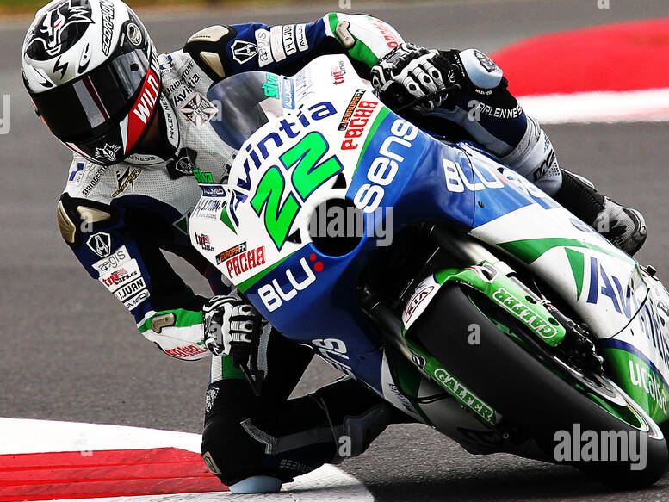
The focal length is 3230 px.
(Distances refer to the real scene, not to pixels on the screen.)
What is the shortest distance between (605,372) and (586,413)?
0.46m

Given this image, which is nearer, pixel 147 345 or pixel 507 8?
pixel 147 345

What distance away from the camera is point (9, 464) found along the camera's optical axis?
10837 mm

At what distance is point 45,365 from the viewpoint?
552 inches

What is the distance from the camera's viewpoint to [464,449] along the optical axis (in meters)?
9.54

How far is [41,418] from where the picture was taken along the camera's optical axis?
40.1 feet

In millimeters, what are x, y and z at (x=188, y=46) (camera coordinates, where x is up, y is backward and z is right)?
(644, -10145, -457)

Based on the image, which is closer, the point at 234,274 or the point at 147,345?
the point at 234,274

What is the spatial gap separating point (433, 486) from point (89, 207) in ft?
4.39

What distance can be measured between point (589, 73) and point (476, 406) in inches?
767

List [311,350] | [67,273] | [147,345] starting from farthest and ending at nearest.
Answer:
1. [67,273]
2. [147,345]
3. [311,350]

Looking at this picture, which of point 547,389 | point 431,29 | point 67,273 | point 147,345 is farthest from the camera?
point 431,29

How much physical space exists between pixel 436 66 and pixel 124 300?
48.2 inches

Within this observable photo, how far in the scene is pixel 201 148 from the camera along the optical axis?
981cm

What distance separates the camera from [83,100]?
9215 millimetres

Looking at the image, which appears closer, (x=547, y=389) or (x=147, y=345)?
(x=547, y=389)

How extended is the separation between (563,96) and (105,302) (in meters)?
10.7

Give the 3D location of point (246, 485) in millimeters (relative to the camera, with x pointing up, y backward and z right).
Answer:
(-710, -9787, -266)

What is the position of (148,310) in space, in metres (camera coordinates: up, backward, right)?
(-0.18, -9.61, -0.55)

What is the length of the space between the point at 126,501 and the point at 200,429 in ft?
6.26

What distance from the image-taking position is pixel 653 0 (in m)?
41.6

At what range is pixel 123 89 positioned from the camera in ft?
30.5

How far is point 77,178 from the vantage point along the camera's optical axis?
989 cm
